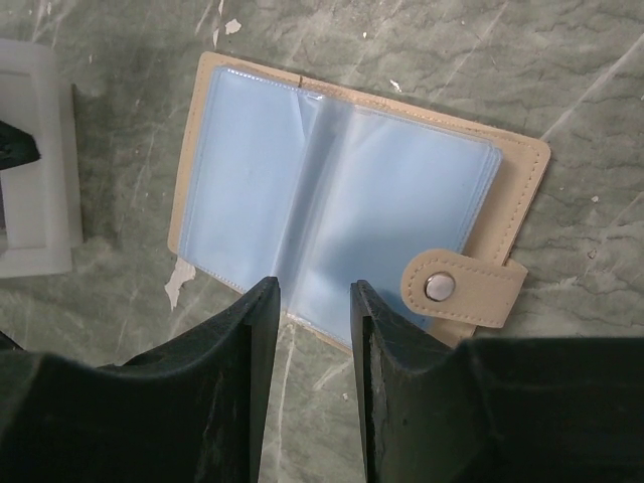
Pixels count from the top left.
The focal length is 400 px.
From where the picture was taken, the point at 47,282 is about 0.281 m away.
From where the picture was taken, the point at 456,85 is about 0.143 m away.
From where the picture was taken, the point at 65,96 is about 0.236 m away.
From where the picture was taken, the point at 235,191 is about 0.180 m away.
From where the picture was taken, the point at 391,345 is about 0.082 m away.
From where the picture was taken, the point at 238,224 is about 0.181 m away.
